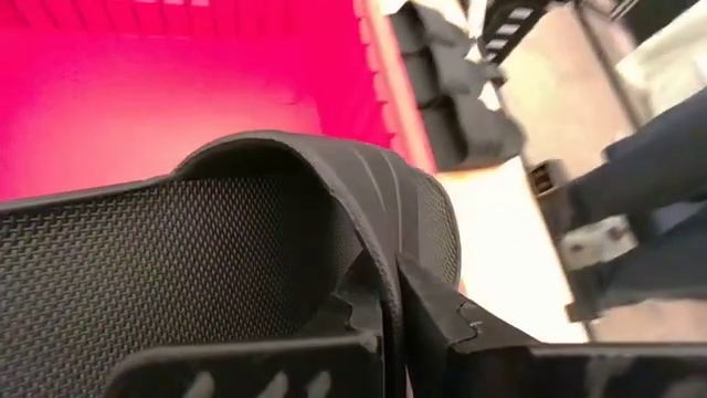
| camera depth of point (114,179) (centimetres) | 40.6 |
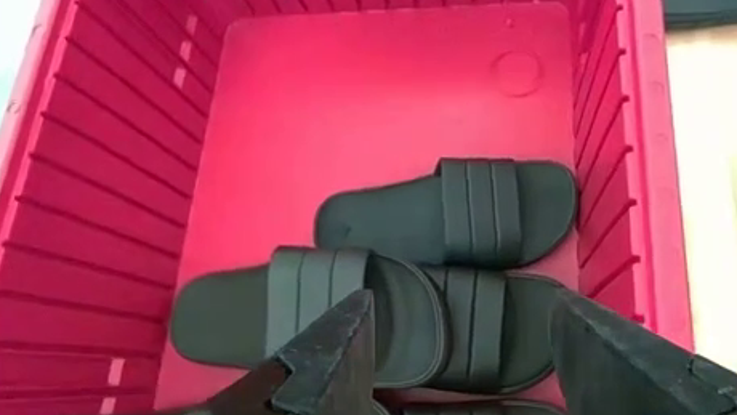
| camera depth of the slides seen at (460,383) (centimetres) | 39.5 |
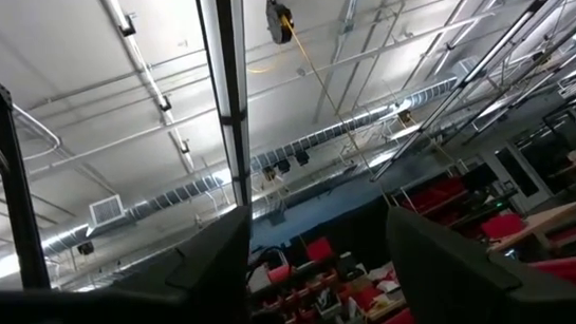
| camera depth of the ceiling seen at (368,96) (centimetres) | 455.4 |
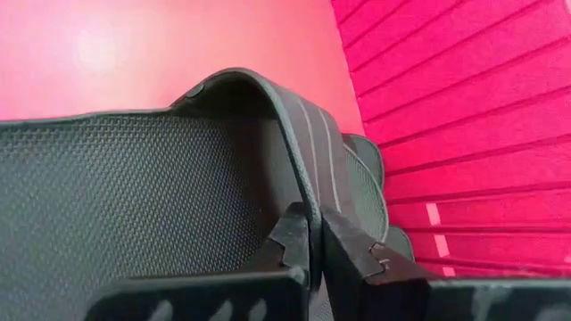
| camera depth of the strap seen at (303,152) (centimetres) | 10.1 |
